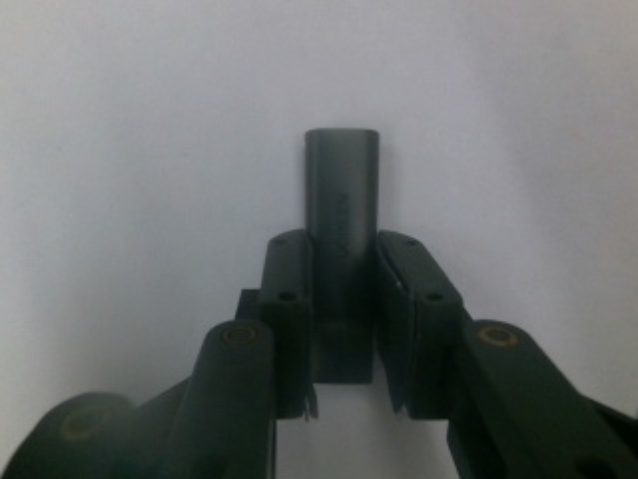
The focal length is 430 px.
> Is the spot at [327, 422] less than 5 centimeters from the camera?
No
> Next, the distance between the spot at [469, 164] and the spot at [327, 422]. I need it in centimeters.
Approximately 7.6 centimeters
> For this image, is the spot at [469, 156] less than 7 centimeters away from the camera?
No
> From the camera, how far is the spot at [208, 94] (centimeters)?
Approximately 12.0 centimeters
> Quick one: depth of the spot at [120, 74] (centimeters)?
Approximately 12.1 centimeters
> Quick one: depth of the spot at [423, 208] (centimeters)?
Approximately 11.5 centimeters
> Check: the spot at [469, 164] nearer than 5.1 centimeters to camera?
No
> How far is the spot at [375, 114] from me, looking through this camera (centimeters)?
Approximately 11.8 centimeters
